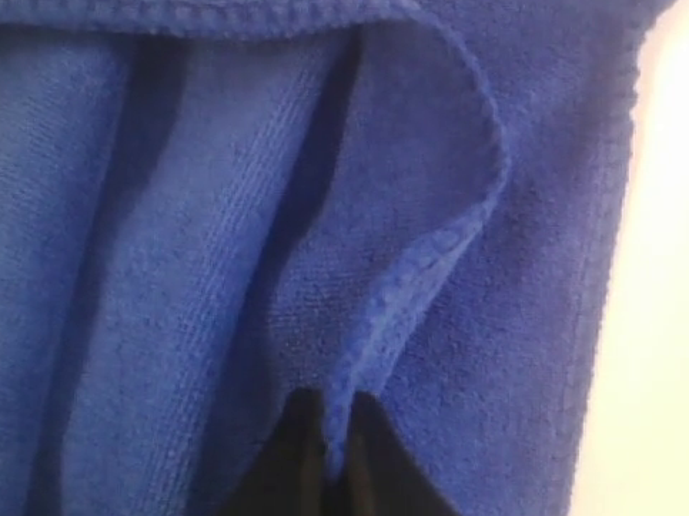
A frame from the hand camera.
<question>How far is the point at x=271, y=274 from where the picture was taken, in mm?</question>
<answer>131 mm</answer>
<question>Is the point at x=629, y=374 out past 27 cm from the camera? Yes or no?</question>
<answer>no</answer>
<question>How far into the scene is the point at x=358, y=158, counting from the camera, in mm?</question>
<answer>132 mm</answer>
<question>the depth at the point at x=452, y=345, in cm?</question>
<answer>13.2 cm</answer>
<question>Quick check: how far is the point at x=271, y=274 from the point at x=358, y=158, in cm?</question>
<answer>2.7 cm</answer>
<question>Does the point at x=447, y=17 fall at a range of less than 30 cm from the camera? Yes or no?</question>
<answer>yes</answer>
